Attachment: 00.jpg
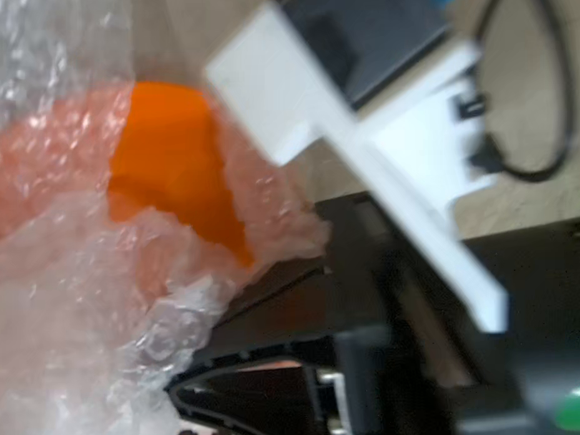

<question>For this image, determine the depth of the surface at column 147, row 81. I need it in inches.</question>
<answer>About 5.5 in from the camera.</answer>
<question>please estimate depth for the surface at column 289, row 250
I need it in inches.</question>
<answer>I'd estimate 6.1 in.</answer>
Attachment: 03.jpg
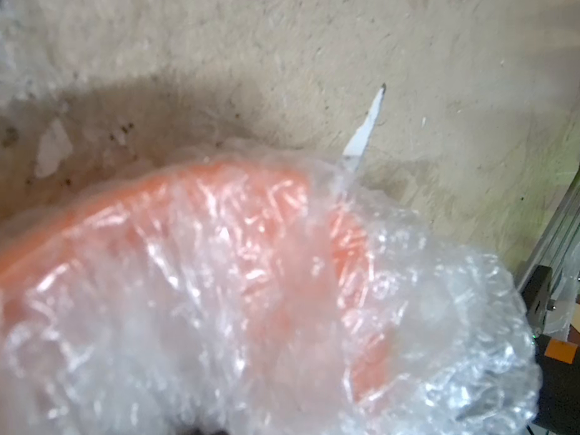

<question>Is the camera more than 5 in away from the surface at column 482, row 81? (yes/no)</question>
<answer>Yes</answer>
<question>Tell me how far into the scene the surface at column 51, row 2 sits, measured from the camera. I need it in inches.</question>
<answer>That's 2.2 in.</answer>
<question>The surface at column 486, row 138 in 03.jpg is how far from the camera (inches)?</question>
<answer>I'd estimate 9.4 in.</answer>
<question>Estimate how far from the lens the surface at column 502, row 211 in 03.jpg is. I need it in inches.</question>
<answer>It's 11.7 in away.</answer>
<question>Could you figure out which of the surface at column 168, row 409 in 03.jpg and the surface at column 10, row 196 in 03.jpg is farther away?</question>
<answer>The surface at column 168, row 409 in 03.jpg is the more distant one.</answer>
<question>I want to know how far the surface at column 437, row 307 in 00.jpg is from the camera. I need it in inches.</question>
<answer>Somewhere near 4.8 in.</answer>
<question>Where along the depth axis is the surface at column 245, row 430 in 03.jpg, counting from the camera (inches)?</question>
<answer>I'd say 3.9 in.</answer>
